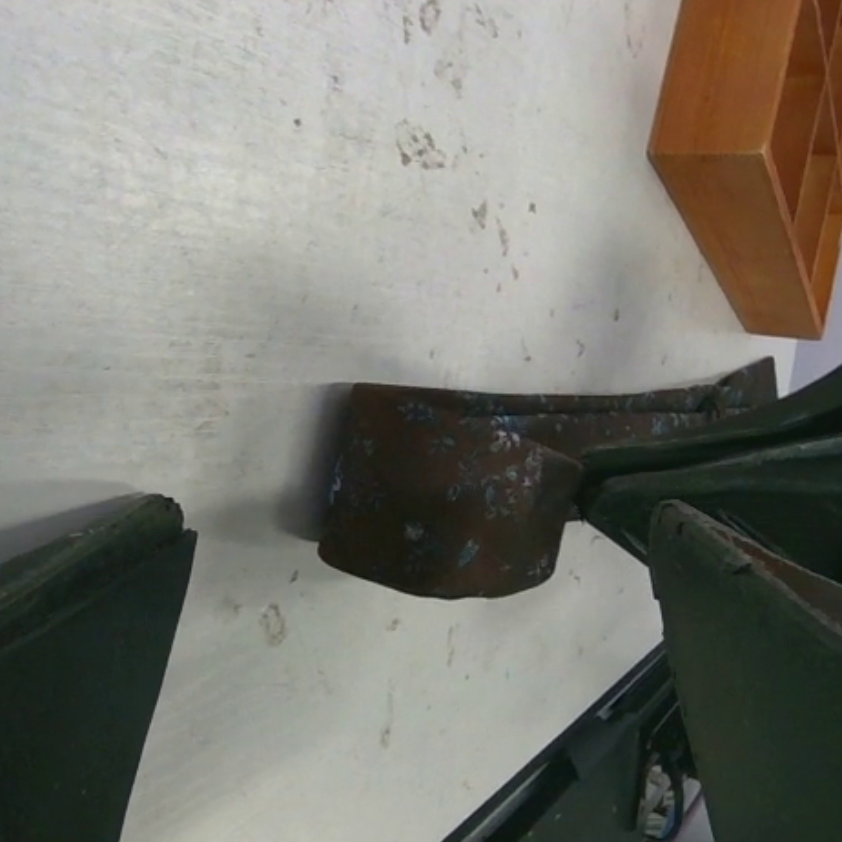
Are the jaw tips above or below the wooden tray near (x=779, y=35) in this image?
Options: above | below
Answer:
below
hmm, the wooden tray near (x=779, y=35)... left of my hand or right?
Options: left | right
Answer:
right
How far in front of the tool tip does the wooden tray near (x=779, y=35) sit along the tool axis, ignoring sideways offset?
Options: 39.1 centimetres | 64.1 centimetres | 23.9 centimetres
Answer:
23.9 centimetres
